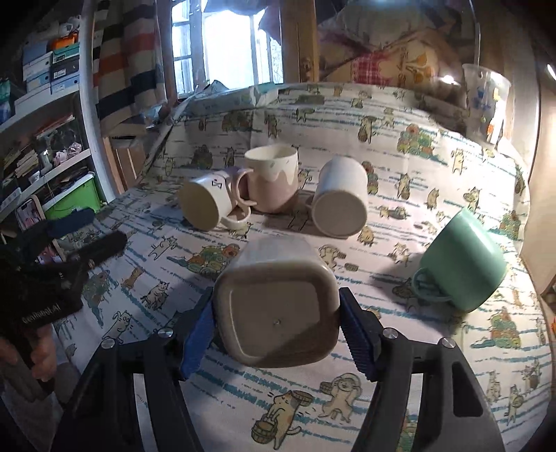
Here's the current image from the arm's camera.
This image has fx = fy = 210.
What depth would a depth sensor at the camera report for the spot at (309, 320) in m? Just the number. Answer: 0.097
Report the depth value at the spot at (303, 194). Give it in m. Just the number. Answer: 0.370
Tell me how far into the scene the spot at (331, 61) sits, measured from the camera. Give it in m. Just the number. Answer: 0.440
Can you tell how far the spot at (317, 312) is from the camera in m? Just the number. Answer: 0.097
Along the viewing direction, how far away is the spot at (242, 378) in m? Just the number. Answer: 0.149
Say whether the spot at (447, 266) sits closer to the lens than the spot at (417, 273) does. (yes/no) Answer: Yes.
Measure the spot at (331, 61) to the spot at (417, 273), straight line. Give it in m. Just the number. Answer: 0.586
